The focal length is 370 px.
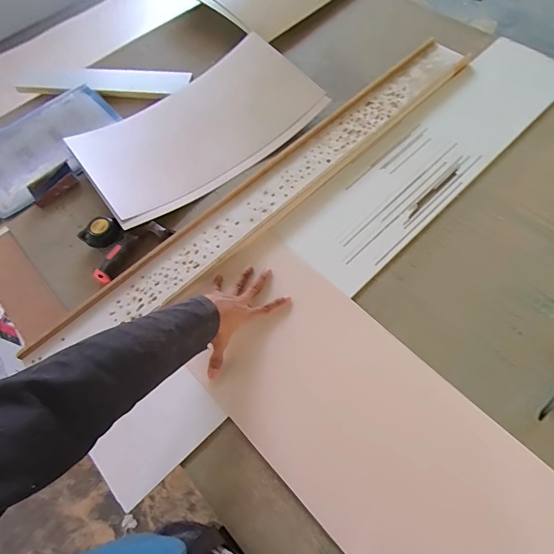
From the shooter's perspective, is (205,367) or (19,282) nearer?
(205,367)

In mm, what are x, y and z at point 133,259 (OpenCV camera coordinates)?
(-289, -36, 743)

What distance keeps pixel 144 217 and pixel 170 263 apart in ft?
0.425

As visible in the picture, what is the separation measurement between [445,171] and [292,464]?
64.8 centimetres

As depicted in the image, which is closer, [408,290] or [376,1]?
[408,290]

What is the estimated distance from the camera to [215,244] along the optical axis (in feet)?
2.358

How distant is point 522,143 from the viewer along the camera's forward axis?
791mm

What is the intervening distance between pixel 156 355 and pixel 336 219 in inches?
17.65

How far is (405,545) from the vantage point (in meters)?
0.564

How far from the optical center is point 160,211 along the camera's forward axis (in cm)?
76.5

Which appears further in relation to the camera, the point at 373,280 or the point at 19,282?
the point at 19,282

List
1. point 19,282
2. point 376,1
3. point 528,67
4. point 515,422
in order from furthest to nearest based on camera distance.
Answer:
point 376,1 > point 528,67 > point 19,282 > point 515,422

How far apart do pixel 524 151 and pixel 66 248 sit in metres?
0.975

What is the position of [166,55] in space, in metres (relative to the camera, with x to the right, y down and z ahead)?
(-0.318, -0.634, 1.057)

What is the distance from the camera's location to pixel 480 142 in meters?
0.793

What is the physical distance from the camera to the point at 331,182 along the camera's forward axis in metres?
0.774

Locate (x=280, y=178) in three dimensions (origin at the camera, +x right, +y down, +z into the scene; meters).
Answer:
(0.007, -0.207, 0.774)

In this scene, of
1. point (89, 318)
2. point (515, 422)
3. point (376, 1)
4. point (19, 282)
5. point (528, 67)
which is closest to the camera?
point (515, 422)

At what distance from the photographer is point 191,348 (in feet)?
1.696

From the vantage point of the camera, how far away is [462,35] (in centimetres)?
95.6

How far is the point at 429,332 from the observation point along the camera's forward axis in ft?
2.143

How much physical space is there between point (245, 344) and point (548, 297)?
20.91 inches

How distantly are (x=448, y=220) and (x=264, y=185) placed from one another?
1.226ft
